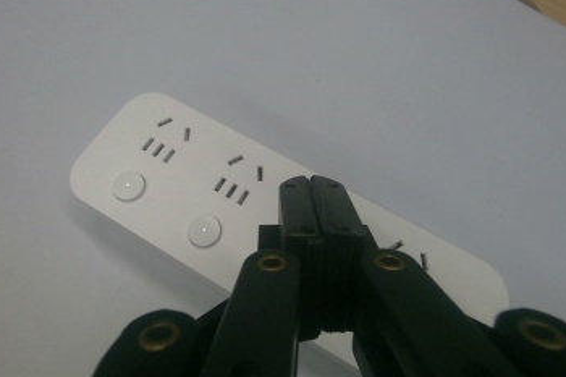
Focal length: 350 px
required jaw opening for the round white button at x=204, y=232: 1.4 centimetres
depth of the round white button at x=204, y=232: 15.3 centimetres
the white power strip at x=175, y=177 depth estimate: 16.3 centimetres
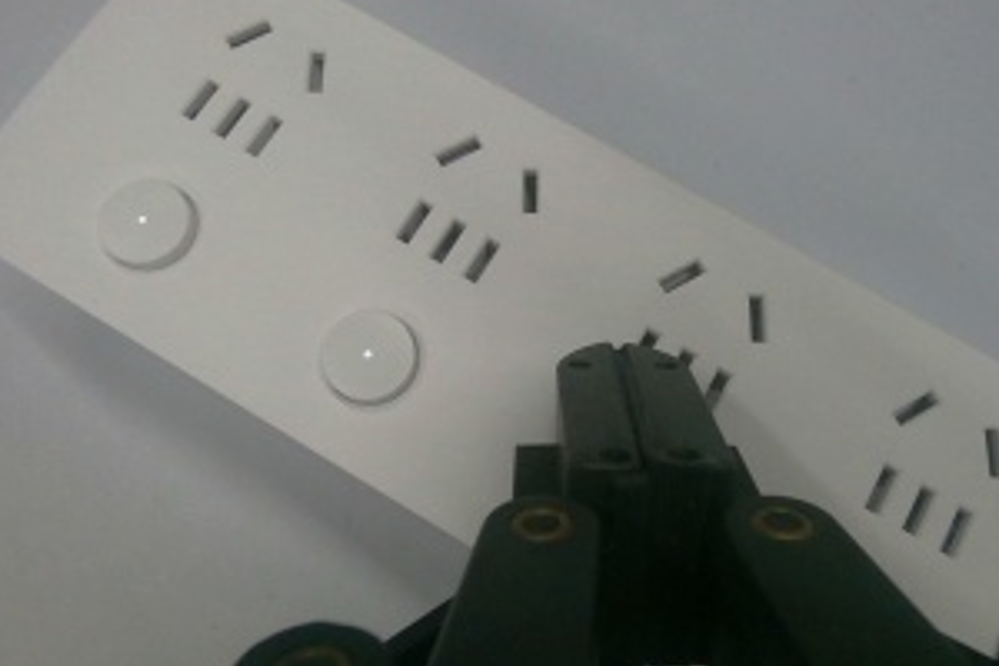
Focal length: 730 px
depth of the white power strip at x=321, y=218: 11.4 centimetres
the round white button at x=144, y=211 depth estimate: 11.2 centimetres
